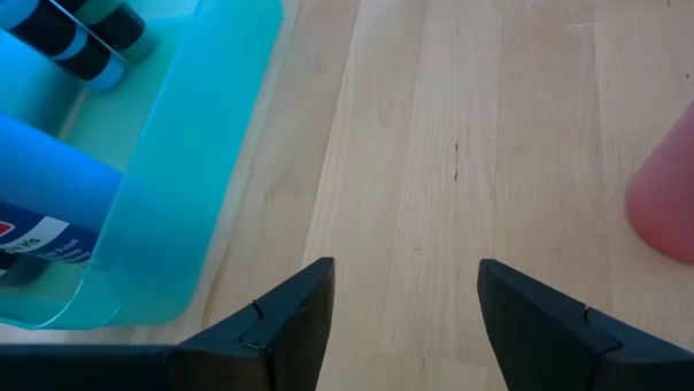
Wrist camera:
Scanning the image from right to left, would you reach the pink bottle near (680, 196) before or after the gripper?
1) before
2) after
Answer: 1
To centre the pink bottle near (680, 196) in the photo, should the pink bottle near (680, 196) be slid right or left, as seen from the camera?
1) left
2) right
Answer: 1
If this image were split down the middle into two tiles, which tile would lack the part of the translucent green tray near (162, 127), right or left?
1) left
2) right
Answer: 2
